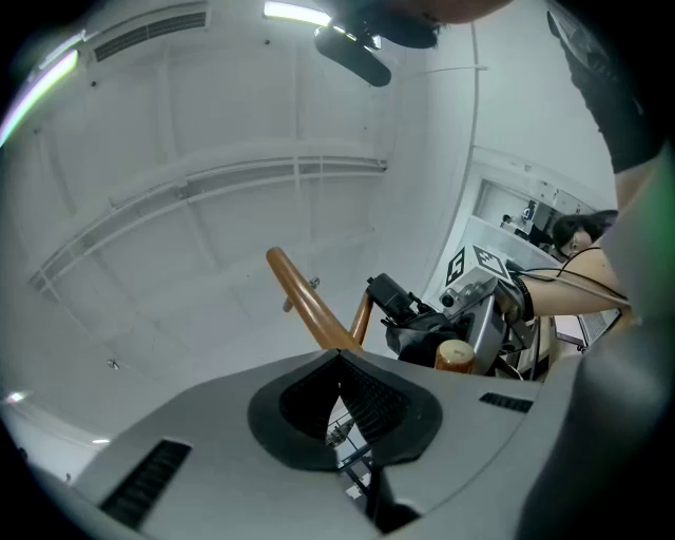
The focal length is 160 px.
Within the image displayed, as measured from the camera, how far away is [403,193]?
7.278ft

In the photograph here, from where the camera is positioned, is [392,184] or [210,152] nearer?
[210,152]

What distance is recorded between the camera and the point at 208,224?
1.523 metres

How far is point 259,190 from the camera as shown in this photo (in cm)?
166.9

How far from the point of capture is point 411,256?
2486 mm

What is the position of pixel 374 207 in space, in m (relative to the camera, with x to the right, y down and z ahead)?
(0.664, -1.161, 2.721)

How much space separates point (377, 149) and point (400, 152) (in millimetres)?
357

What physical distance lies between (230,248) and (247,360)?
8.694 feet

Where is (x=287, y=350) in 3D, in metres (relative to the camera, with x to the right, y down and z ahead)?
(-1.229, 1.927, 3.540)

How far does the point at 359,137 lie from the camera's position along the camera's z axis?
178.5 centimetres

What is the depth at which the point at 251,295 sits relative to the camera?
93.17 inches

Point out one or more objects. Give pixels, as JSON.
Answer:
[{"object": "rack", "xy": [309, 304]}]

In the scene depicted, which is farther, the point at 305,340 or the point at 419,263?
the point at 305,340

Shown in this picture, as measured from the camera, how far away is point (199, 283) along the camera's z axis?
1.769m

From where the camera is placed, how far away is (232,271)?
1.994 metres

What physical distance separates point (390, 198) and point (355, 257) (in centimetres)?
133.9

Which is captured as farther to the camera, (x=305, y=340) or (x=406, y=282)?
(x=305, y=340)

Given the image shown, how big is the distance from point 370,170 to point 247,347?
13.008 ft
